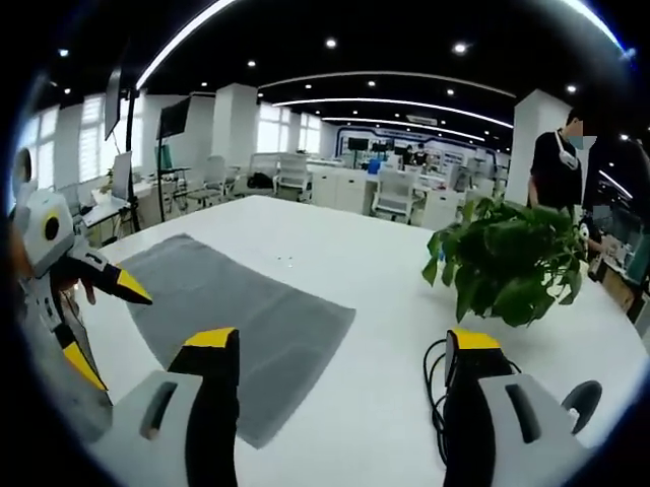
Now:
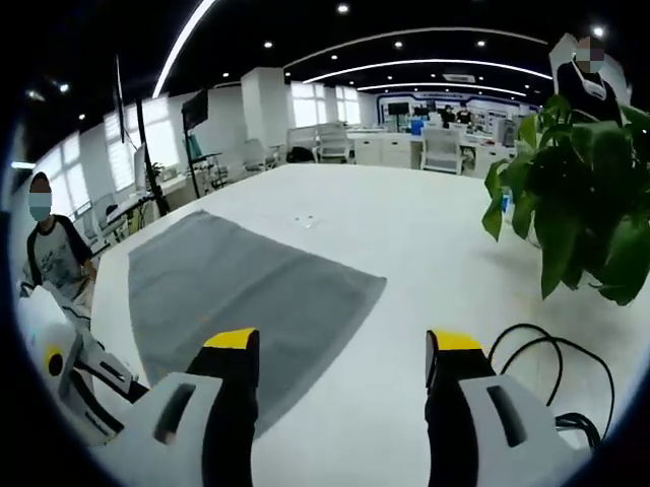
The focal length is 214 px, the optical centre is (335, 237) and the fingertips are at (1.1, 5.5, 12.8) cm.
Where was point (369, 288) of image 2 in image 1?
[343, 317]
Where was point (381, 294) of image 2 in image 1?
[352, 323]
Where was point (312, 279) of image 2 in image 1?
[301, 309]
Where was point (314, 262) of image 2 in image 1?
[300, 296]
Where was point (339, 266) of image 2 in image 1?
[319, 299]
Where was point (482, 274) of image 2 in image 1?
[422, 310]
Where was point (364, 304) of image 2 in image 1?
[339, 331]
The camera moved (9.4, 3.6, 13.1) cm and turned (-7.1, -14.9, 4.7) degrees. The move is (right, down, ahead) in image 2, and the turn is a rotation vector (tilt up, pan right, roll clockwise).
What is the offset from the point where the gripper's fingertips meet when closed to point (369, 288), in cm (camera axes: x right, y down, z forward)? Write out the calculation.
Match in image 1: (343, 317)
Lens distortion: small
With the camera's turn undone = (343, 317) rotated by (7.1, 14.9, -4.7) degrees = (405, 288)
Parallax in x = 405 − 369 = 36 px
Pixels from centre = 405 − 335 = 70 px
Depth = (focal length × move right − pixels from centre × move ahead) / parallax = (214 × 9.4 − 70 × 13.1) / 36 = (2011.6 − 917) / 36 = 1094.6 / 36 = 30.4 cm
Right of the camera ≈ 4.9 cm
Down from the camera ≈ 7.4 cm
Offset = (right, down, depth) − fingertips = (4.9, 7.4, 30.4) − (1.1, 5.5, 12.8) = (3.8, 1.9, 17.6) cm
Between the fingers? no
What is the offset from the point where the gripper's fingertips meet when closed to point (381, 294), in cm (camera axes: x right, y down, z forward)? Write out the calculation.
Match in image 1: (352, 323)
Lens distortion: small
With the camera's turn undone = (352, 323) rotated by (7.1, 14.9, -4.7) degrees = (415, 294)
Parallax in x = 415 − 381 = 34 px
Pixels from centre = 415 − 335 = 80 px
Depth = (focal length × move right − pixels from centre × move ahead) / parallax = (214 × 9.4 − 80 × 13.1) / 34 = (2011.6 − 1048) / 34 = 963.6 / 34 = 28.3 cm
Right of the camera ≈ 6.3 cm
Down from the camera ≈ 7.9 cm
Offset = (right, down, depth) − fingertips = (6.3, 7.9, 28.3) − (1.1, 5.5, 12.8) = (5.2, 2.4, 15.5) cm
Between the fingers? no
